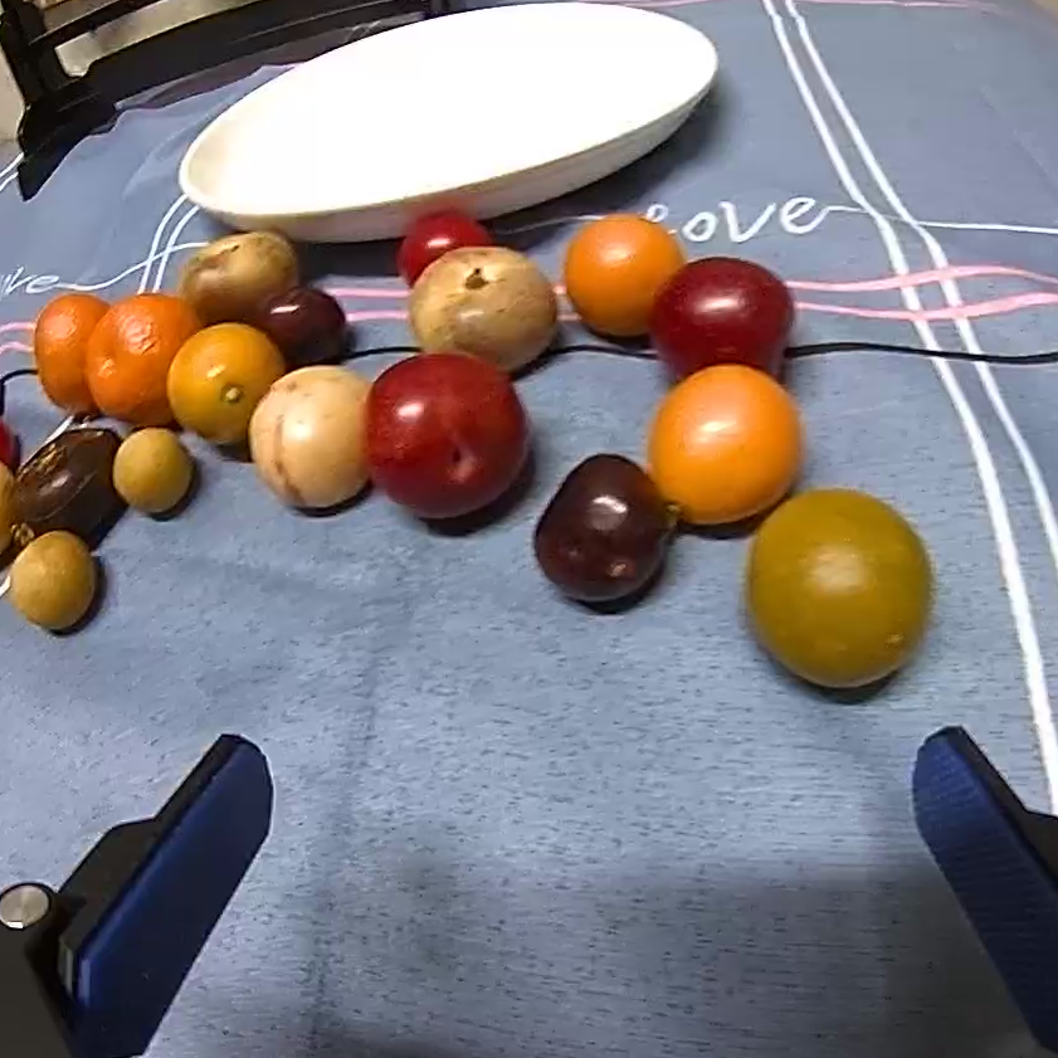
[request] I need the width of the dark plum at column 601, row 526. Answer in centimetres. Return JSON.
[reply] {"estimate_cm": 2.8}
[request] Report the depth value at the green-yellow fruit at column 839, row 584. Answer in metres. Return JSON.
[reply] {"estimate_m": 0.136}
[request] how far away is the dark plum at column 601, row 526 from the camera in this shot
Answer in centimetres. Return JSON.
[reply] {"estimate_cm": 16.1}
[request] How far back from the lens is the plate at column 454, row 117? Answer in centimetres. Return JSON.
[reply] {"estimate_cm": 34.7}
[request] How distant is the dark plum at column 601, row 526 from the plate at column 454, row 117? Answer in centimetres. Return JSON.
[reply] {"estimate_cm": 28.4}
